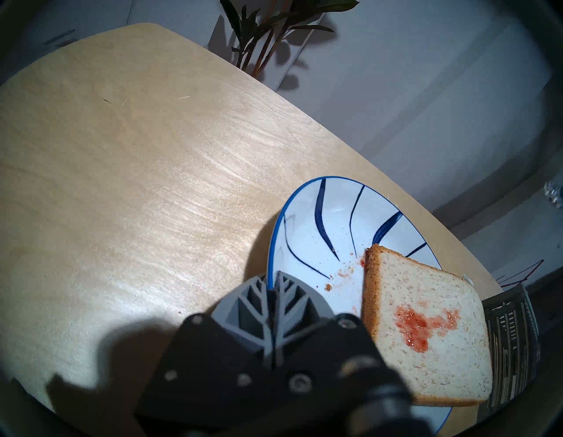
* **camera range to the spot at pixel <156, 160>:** 14.2 cm
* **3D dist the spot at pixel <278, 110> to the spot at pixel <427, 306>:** 26.5 cm
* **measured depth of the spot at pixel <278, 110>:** 27.1 cm
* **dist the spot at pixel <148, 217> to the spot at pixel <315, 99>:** 158.6 cm
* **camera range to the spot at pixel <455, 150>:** 124.7 cm
